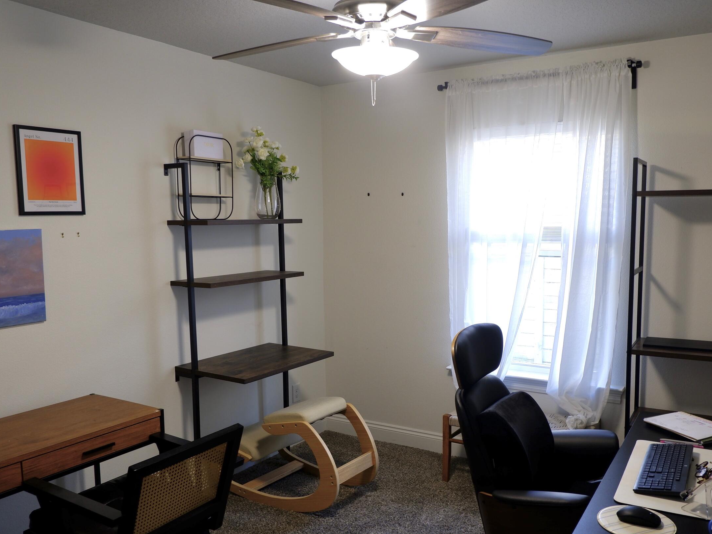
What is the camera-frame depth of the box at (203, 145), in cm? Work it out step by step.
Edges: (185, 153), (230, 158)
Real size across the view: about 24.6 cm
Size in pixels = sqrt((230 - 185)^2 + (158 - 153)^2) = 45 px
Focal length: about 630 px
Distance from the camera = focal length * real size / size in pixels = 630 * 24.6 / 45 = 344.4 cm
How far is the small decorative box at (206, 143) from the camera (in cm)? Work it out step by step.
Edges: (185, 150), (229, 154)
Real size across the view: about 24.6 cm
Size in pixels = sqrt((229 - 185)^2 + (154 - 150)^2) = 44 px
Distance from the camera = focal length * real size / size in pixels = 630 * 24.6 / 44 = 352.2 cm
